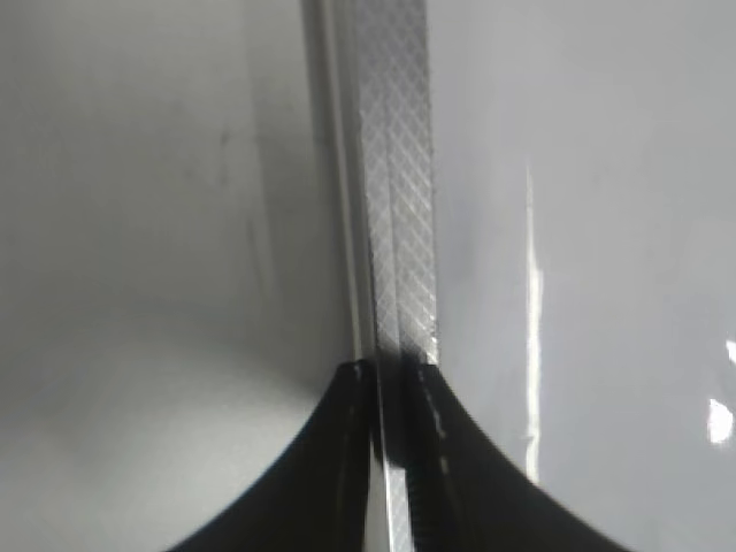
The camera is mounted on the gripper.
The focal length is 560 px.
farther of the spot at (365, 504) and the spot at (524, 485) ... spot at (365, 504)
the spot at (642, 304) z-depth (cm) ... 15.5
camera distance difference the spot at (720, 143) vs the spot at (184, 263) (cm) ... 3.9
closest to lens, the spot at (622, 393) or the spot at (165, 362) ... spot at (165, 362)
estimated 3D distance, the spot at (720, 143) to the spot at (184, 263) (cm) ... 13.8
